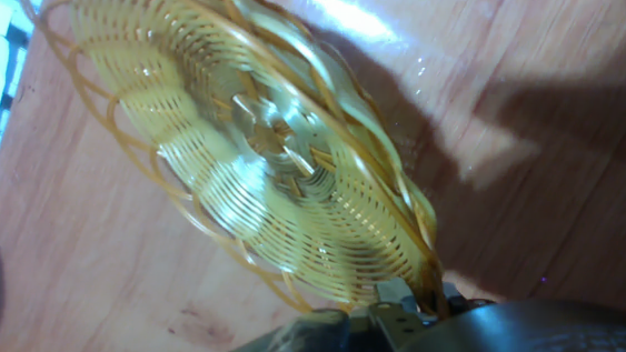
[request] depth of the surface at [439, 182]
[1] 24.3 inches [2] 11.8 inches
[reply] 2
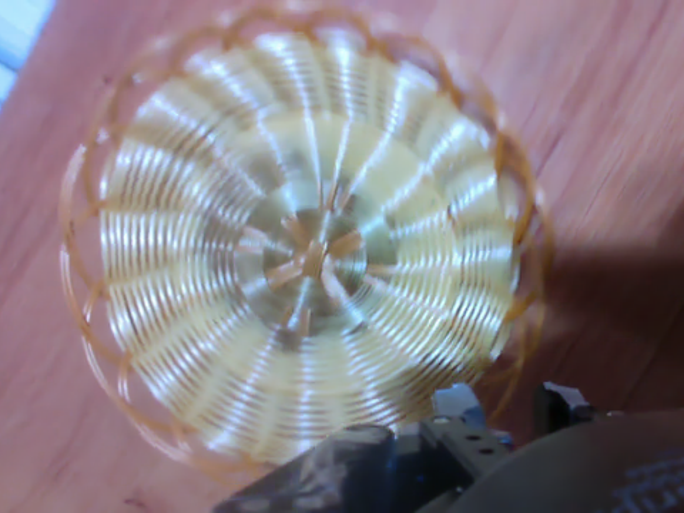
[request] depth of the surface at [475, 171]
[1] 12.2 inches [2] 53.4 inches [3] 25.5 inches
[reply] 1
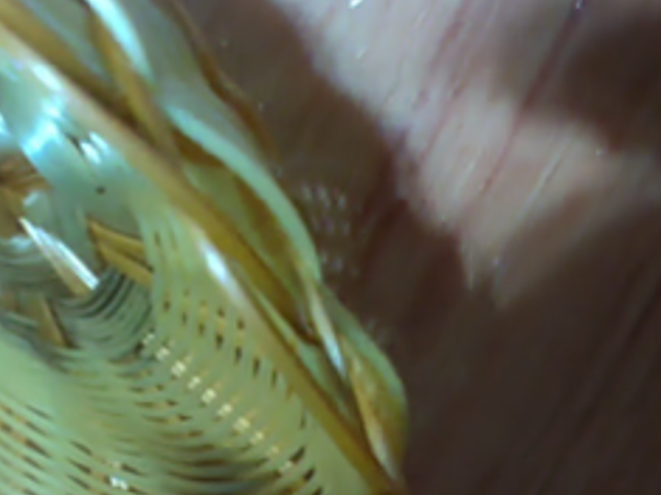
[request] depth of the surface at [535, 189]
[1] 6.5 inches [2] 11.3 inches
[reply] 2
